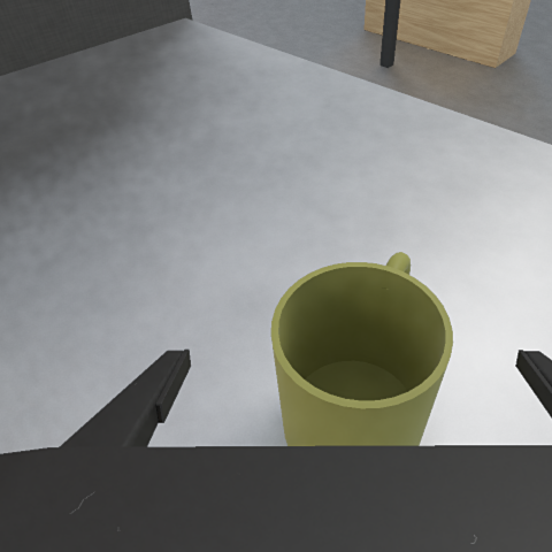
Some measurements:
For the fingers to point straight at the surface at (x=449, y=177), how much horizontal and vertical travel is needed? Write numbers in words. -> Right by ten centimetres, up by zero centimetres
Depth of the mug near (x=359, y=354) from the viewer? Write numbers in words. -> Twenty-six centimetres
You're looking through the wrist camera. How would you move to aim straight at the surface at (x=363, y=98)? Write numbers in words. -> Right by four centimetres, up by six centimetres
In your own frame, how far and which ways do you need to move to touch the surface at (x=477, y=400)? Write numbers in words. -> Right by eight centimetres, down by nine centimetres, forward by nine centimetres
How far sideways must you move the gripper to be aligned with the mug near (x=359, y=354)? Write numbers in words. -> Right by one centimetre
